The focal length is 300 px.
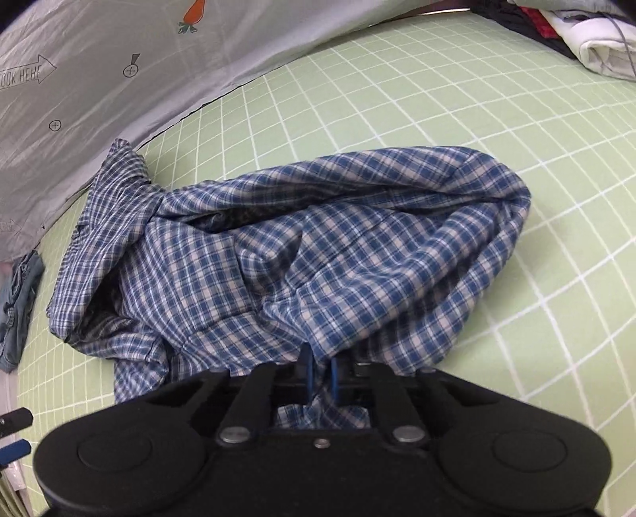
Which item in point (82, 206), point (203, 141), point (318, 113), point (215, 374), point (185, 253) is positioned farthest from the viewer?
point (82, 206)

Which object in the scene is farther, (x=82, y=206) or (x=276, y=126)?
(x=82, y=206)

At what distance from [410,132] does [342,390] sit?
0.223m

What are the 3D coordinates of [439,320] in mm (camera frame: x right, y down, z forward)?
(53, 21, 130)

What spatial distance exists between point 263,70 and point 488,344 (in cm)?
45.9

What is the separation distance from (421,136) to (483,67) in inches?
6.58

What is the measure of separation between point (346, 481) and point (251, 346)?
114mm

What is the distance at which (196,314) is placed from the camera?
0.152 metres

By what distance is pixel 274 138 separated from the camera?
278 mm

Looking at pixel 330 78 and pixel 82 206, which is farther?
pixel 82 206

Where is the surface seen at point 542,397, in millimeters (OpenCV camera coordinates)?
(120, 67, 121)

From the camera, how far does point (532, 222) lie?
16.3 centimetres

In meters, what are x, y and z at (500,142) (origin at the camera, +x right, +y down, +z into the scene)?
(0.146, -0.112, 0.197)

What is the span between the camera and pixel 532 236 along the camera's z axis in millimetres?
160

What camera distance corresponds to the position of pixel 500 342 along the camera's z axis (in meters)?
0.143

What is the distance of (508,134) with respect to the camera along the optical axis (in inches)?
7.80

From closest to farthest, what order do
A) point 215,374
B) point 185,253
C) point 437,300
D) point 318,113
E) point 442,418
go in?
1. point 442,418
2. point 215,374
3. point 437,300
4. point 185,253
5. point 318,113

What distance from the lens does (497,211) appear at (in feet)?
0.451

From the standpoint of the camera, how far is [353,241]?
173mm

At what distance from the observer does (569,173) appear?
0.546 feet

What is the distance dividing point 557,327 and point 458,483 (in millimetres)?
148

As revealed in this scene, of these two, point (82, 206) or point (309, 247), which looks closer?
point (309, 247)

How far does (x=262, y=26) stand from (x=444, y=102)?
1.030ft
